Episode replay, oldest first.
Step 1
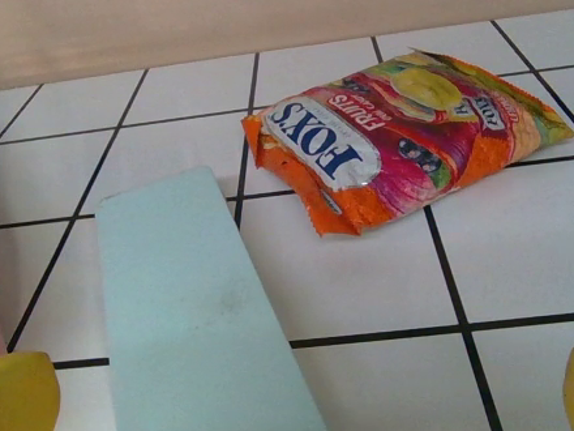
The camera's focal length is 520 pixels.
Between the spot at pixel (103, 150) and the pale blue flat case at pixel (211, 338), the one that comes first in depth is the pale blue flat case at pixel (211, 338).
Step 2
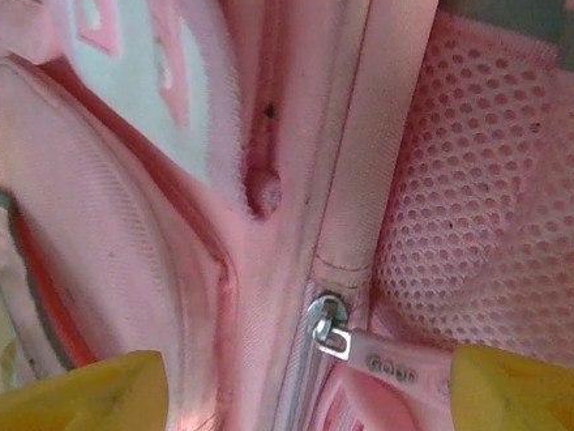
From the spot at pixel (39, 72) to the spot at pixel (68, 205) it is 2.4 in.
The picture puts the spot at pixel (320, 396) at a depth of 5.6 in.
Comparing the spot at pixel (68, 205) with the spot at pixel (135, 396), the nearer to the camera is the spot at pixel (135, 396).
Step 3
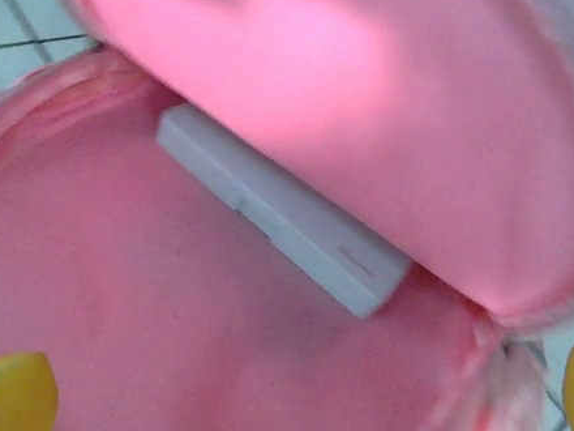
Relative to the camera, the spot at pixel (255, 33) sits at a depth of 8.0 in.
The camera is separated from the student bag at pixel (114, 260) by 10.7 in.
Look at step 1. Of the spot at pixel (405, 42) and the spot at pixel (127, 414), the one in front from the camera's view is the spot at pixel (127, 414).
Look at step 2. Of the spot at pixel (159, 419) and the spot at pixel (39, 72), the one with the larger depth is the spot at pixel (39, 72).
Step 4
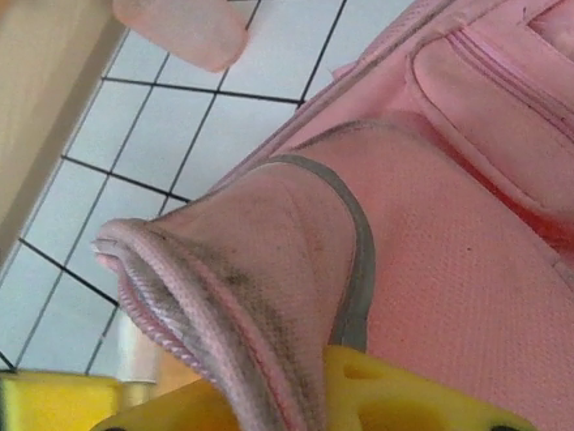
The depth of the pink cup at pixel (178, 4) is 15.2 in.
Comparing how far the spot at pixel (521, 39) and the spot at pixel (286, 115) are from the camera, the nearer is the spot at pixel (521, 39).
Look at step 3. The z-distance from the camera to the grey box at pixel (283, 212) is 12.5 in.
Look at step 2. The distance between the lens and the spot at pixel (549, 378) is 3.0 in.
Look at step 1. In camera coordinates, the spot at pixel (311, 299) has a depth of 9.1 in.
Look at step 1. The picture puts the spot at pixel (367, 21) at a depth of 17.9 in.
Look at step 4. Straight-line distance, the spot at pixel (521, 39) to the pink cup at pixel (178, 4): 10.2 in.
